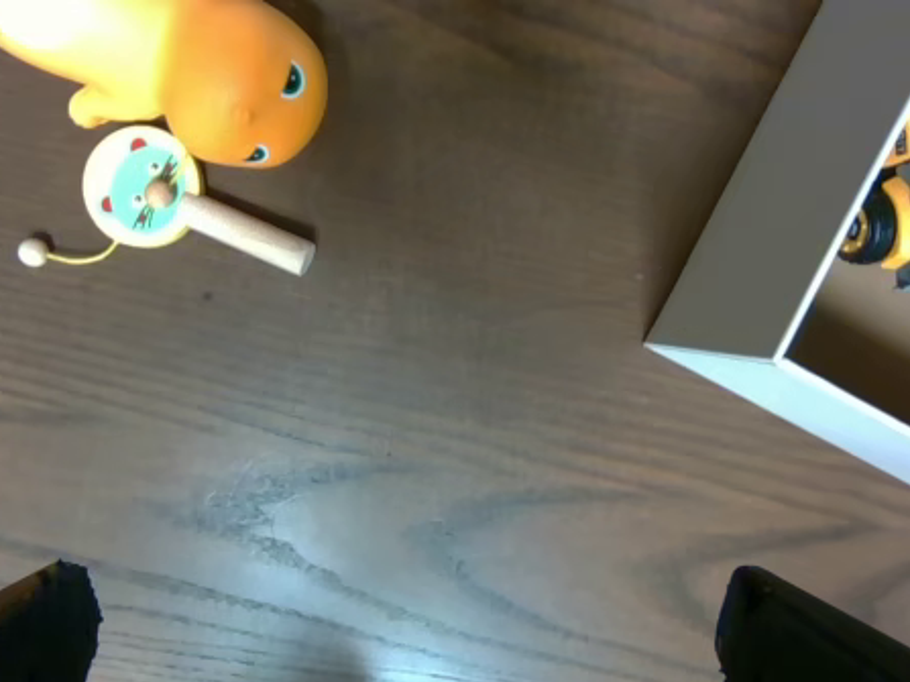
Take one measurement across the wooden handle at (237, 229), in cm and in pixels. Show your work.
Actual size ~ 5.9 cm
Edges: (179, 204), (310, 261)
Apparent size = sqrt((310 - 179)**2 + (261 - 204)**2) = 143 px
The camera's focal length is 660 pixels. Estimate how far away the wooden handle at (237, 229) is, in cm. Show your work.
Depth = focal length * actual size / apparent size = 660 * 5.9 / 143 = 27.2 cm
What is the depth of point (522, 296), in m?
0.296
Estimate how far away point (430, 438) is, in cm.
30.1
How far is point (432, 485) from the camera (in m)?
0.303
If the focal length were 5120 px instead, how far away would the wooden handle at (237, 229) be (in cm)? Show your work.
Depth = focal length * actual size / apparent size = 5120 * 5.9 / 143 = 211.2 cm
